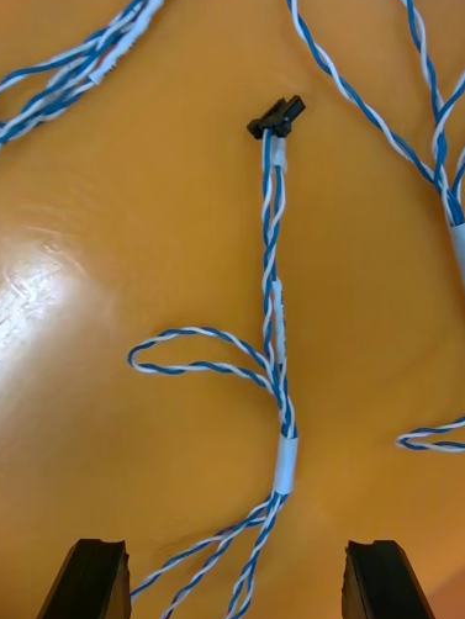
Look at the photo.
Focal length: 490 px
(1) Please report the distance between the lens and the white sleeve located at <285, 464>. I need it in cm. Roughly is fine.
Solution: 14 centimetres.
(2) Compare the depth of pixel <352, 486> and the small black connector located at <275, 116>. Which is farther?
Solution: Pixel <352, 486>.
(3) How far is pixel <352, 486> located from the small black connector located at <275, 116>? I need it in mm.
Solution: 110 millimetres.
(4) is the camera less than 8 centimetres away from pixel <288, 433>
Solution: No.
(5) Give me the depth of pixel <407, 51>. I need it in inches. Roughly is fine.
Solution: 4 inches.
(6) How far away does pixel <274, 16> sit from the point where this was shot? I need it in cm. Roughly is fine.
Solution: 11 centimetres.
